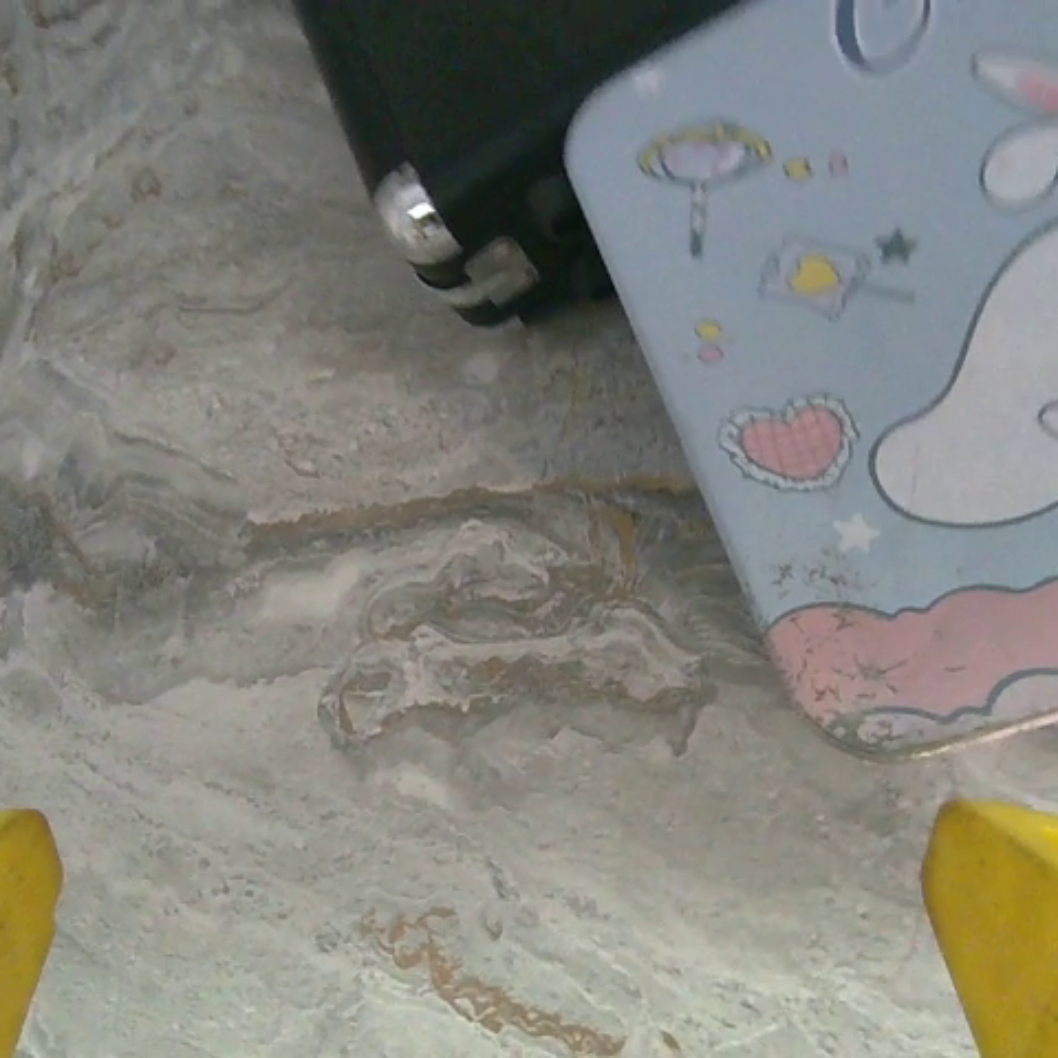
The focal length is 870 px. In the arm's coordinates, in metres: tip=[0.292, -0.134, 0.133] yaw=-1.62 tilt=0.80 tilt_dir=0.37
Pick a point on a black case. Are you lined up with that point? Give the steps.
Black case: at (459, 93)
Where the gripper would land if lowered vertically: (686, 811)
Offset right in the image ≈ -0.027 m
Offset up in the image ≈ 0.151 m
Image right, in the arm's axes = (cos(yaw), sin(yaw)) = (cos(-1.62), sin(-1.62)) = (-0.049, -0.999)
Image up, in the arm's axes = (-sin(yaw), cos(yaw)) = (0.999, -0.049)
Move = offset right · image right + offset up · image up = -0.027 · (-0.049, -0.999) + 0.151 · (0.999, -0.049) = (0.152, 0.020) m
Target = tip + move = (0.292, -0.134) + (0.152, 0.020) = (0.444, -0.114) m
Distance to move = √(0.152² + 0.020²) = 0.153 m
Lined up (within 0.02 m)? 0.153 ≥ 0.02, so no
